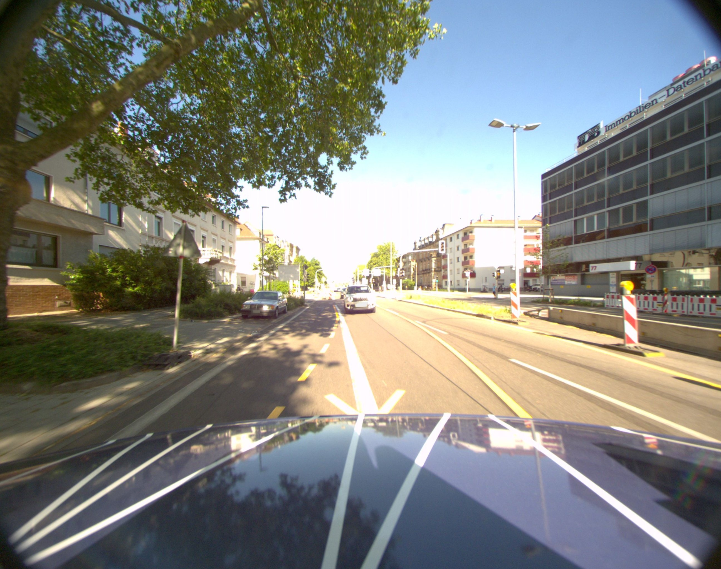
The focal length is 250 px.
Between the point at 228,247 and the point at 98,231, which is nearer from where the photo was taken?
the point at 98,231

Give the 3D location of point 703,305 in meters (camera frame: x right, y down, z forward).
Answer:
(16.71, 0.90, 12.41)

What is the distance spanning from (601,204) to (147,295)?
41.4 meters

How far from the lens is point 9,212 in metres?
4.69

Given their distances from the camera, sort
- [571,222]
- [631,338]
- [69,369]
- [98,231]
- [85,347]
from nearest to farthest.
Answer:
[69,369] < [85,347] < [631,338] < [98,231] < [571,222]

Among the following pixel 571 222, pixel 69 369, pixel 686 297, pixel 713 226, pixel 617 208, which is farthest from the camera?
pixel 571 222

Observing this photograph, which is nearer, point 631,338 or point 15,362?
point 15,362

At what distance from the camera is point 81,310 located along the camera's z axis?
1288 centimetres

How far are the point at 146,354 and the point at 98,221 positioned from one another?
15928 millimetres

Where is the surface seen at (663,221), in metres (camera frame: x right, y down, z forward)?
(26.73, -5.81, 22.47)

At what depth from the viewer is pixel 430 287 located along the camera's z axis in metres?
69.5

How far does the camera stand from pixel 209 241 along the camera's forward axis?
100.0ft

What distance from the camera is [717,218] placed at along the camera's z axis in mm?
19277

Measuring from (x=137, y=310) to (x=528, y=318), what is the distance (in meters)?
19.7

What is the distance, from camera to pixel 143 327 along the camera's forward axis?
32.1ft

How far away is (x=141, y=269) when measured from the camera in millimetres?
13902

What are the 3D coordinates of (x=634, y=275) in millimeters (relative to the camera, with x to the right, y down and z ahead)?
(28708, -1265, 26709)

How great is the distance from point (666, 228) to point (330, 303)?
30.8 metres

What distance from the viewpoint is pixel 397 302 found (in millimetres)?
24003

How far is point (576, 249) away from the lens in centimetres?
3025

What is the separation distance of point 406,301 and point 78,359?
21043mm

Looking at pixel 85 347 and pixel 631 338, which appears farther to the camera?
pixel 631 338

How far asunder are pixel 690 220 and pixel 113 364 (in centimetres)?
3584
